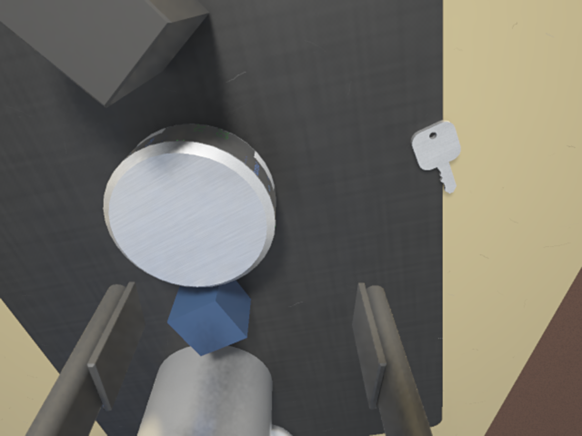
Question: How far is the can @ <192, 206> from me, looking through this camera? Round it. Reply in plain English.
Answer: From where the picture was taken, the can @ <192, 206> is about 18 centimeters away.

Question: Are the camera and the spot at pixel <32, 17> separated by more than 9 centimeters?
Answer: Yes

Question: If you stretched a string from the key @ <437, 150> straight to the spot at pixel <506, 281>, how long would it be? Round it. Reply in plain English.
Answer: Taking depth into account, the key @ <437, 150> and the spot at pixel <506, 281> are 12 centimeters apart.

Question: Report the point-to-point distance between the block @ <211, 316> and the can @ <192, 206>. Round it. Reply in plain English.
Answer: In the real scene, the block @ <211, 316> and the can @ <192, 206> are separated by 7 centimeters, point to point.

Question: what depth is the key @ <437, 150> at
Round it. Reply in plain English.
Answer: The key @ <437, 150> lies at roughly 21 centimeters from the camera.

